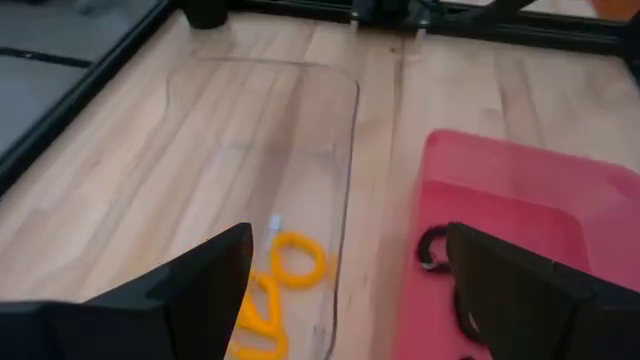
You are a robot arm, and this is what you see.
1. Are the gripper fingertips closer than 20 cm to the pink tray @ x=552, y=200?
No
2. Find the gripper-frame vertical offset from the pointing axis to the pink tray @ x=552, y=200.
Down by 7.4 cm
